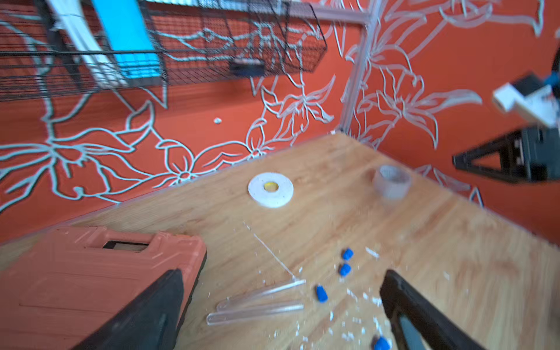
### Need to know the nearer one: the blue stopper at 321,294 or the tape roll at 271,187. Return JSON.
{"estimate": "blue stopper"}

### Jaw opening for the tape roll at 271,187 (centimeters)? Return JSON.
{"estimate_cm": 12.0}

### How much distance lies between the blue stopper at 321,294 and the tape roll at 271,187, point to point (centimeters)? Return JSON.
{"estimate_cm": 27.0}

